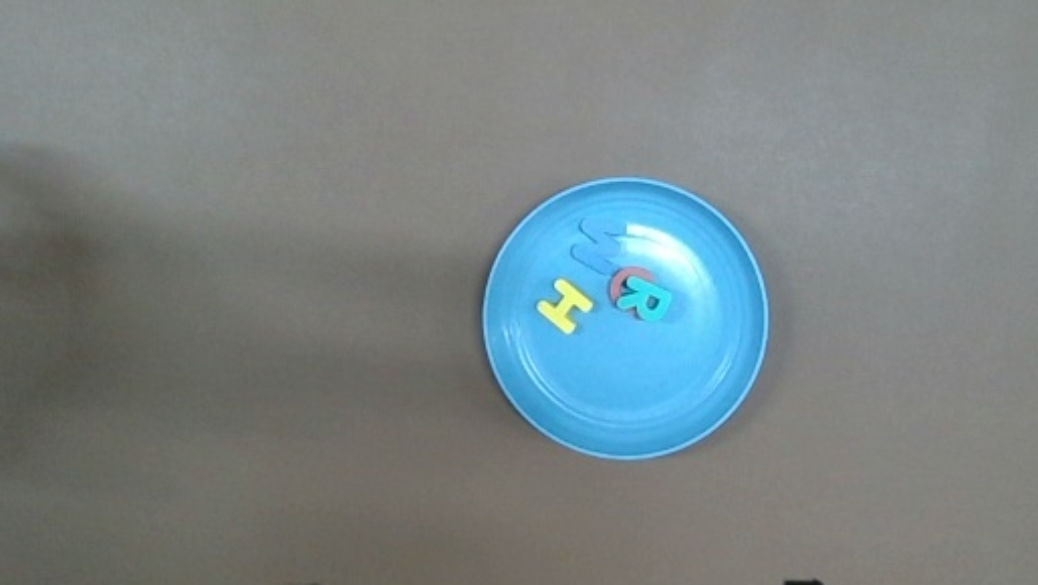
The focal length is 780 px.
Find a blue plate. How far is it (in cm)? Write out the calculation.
Pixel: (627, 301)
Edges: (484, 318), (766, 318)
Size in pixels = 766 - 484 = 282 px
Real size ~ 19.6 cm
Distance from the camera = focal length * real size / size in pixels = 780 * 19.6 / 282 = 54.2 cm
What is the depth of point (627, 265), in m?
0.553
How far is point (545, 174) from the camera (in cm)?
55.4
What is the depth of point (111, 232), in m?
0.579
